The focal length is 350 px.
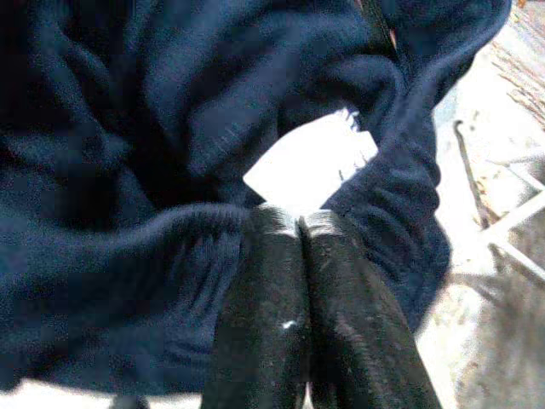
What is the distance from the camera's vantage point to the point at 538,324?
2.628 feet

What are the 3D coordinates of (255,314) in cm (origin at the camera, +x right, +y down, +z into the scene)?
(-0.3, 1.8, 5.5)

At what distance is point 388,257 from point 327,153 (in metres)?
0.042

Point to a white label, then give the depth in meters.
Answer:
(312,162), 0.120 meters

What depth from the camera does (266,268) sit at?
6.1 centimetres

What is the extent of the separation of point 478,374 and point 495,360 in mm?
56

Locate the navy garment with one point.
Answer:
(128, 128)

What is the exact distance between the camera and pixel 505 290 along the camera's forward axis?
31.88 inches

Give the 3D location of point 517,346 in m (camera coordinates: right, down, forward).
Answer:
(0.554, 0.324, 0.774)

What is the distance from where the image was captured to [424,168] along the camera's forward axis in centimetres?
11.7

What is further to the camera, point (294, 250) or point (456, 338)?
point (456, 338)

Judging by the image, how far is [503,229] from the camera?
0.678 meters

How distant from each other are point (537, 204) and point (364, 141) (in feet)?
2.285

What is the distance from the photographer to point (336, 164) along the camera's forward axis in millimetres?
121

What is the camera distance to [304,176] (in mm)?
118

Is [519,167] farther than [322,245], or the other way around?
[519,167]

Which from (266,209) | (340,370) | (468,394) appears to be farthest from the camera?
(468,394)

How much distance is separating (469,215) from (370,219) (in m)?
0.858

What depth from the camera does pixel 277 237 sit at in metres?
0.069
